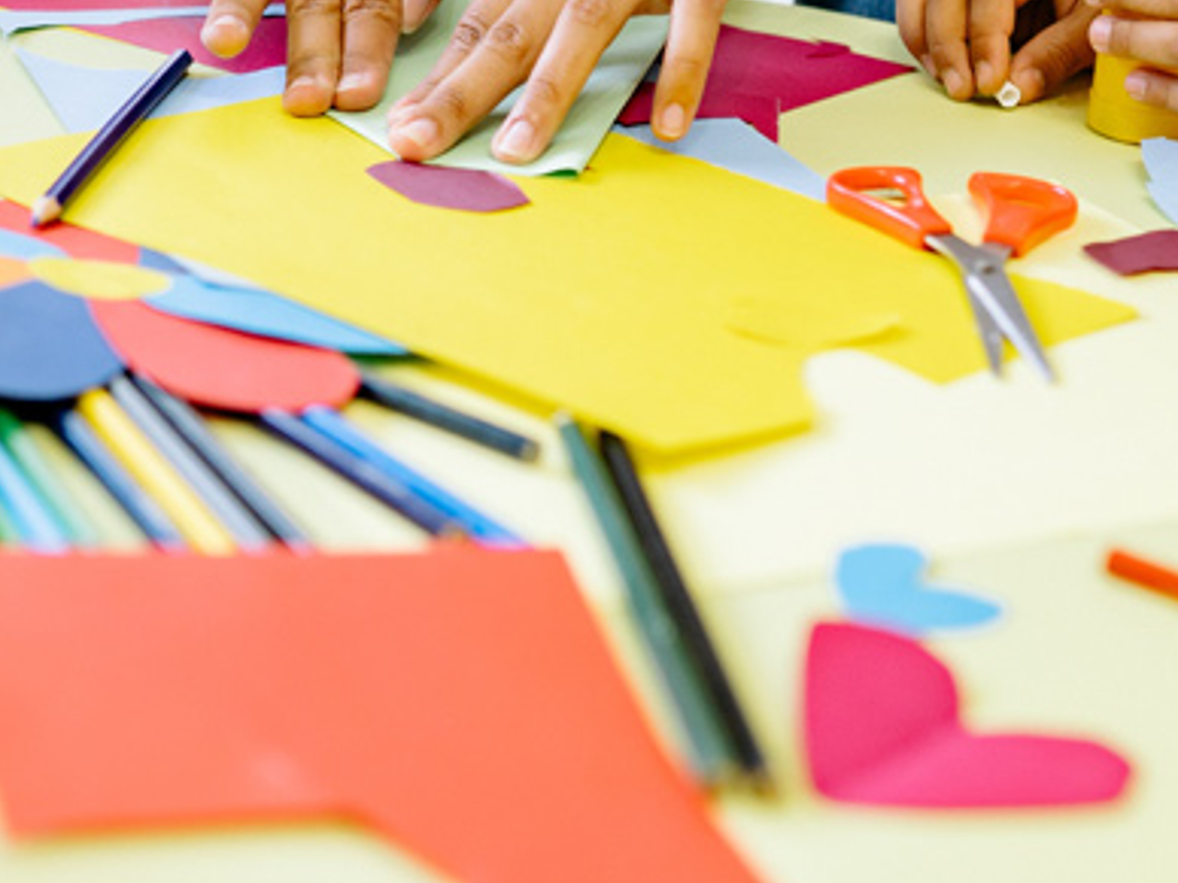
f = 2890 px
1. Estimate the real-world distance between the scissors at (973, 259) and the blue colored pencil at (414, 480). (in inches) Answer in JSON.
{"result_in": 7.4}
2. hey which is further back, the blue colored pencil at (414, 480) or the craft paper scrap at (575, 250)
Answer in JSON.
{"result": "craft paper scrap"}
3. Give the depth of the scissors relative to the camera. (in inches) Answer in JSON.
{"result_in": 28.6}
